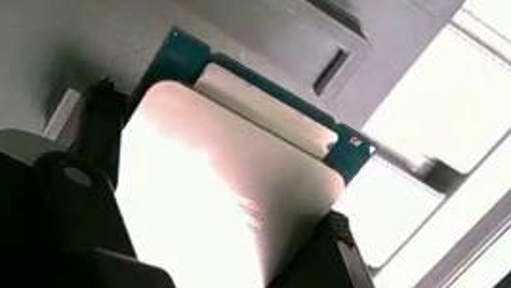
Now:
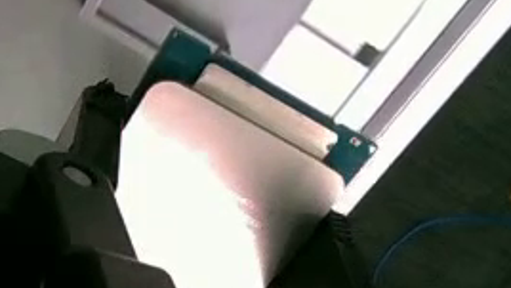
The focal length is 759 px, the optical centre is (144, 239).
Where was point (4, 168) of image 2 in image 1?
on the gripper
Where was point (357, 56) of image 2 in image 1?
[430, 179]
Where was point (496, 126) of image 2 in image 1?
out of view
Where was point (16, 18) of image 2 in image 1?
out of view
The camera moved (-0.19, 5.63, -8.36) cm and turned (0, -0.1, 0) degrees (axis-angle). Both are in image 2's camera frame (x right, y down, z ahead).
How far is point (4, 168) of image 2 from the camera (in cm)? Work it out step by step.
Same point in image 1: it moves with the camera, so can't triangulate
Depth ~ 11.9 cm
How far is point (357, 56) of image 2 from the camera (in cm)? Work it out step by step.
Same point in image 1: (430, 179)
Lens distortion: small
Without the rotation = (430, 179) rotated by (0, 0.1, 0) degrees = (432, 179)
Disparity in y = 179 - 56 = 123 px
Pixels from centre = 179 - 239 = -60 px
Depth = (focal length * move down - pixels from centre * move ahead) / disparity = (759 * 5.63 - (-60) * (-8.36)) / 123 = (4273.17 - 501.6) / 123 = 3771.57 / 123 = 30.7 cm
